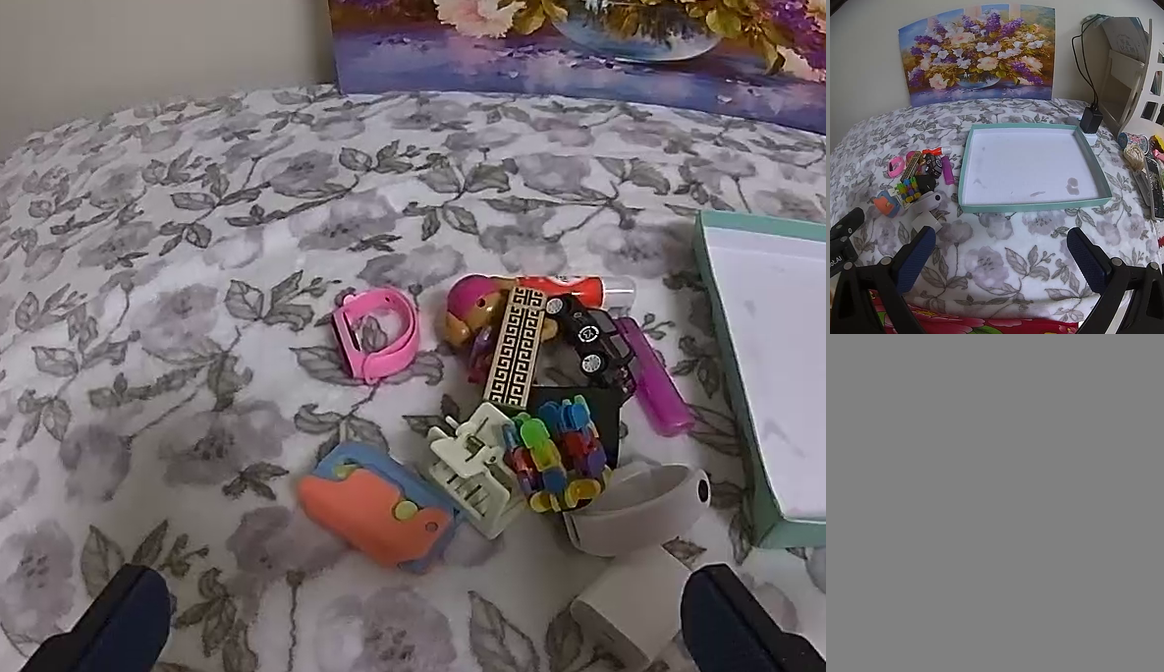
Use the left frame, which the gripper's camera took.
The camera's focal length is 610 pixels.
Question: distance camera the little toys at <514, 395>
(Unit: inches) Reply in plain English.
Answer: Looking through the camera, the little toys at <514, 395> is about 10.7 inches away.

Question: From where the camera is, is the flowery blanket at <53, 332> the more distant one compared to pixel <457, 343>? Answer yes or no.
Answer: yes

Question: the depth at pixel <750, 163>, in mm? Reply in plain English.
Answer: Pixel <750, 163> appears at a camera distance of 463 millimetres.

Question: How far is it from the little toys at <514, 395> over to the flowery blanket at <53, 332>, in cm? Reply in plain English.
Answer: A straight line from the little toys at <514, 395> to the flowery blanket at <53, 332> would be 34.9 centimetres long.

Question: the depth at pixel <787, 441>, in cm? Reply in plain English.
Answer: The estimated depth of pixel <787, 441> from the camera is 27.8 centimetres.

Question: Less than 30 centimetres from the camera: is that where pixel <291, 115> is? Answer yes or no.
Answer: no

